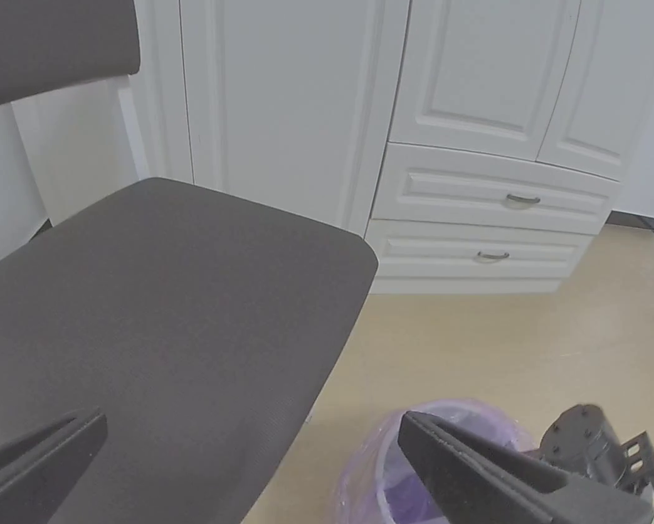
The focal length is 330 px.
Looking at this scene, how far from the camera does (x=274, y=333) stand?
25.3 centimetres

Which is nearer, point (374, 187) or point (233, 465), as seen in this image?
point (233, 465)

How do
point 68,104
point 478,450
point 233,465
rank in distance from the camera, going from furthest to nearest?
1. point 68,104
2. point 233,465
3. point 478,450

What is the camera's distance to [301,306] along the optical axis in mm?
281

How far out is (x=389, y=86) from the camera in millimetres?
582

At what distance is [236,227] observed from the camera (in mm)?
357

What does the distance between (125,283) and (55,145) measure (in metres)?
0.521

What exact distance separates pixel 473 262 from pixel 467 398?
0.376 meters

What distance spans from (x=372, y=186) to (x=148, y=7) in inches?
22.19

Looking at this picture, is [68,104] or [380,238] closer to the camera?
[68,104]

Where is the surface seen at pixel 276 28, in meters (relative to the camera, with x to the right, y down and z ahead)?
(-0.069, -0.401, 0.480)

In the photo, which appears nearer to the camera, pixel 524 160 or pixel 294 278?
pixel 294 278

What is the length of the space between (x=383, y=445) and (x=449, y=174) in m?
0.575

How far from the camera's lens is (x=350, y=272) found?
0.331m

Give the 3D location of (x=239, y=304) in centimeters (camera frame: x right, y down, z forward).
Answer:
(-7.4, 3.6, 26.9)

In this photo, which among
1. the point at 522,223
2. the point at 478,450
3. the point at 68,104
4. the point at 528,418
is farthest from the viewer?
the point at 522,223

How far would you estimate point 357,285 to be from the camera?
324 millimetres

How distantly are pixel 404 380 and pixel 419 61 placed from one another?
67.4 cm

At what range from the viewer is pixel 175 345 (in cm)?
22.6

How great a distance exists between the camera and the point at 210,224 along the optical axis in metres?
0.354

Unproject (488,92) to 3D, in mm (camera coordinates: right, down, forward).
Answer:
(347, -341, 615)

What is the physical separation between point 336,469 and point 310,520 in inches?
4.36

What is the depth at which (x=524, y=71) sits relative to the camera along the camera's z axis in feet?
1.948
